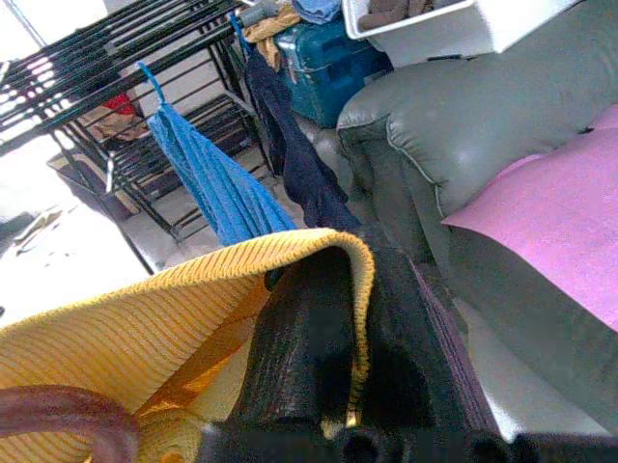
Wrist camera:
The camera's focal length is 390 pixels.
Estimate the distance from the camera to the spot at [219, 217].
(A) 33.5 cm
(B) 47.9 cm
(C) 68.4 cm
(C)
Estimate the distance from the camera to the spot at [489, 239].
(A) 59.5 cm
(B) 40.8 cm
(A)
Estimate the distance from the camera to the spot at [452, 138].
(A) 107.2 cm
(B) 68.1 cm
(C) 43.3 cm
(B)
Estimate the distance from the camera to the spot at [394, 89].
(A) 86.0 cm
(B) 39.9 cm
(A)
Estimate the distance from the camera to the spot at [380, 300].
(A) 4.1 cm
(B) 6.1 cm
(B)
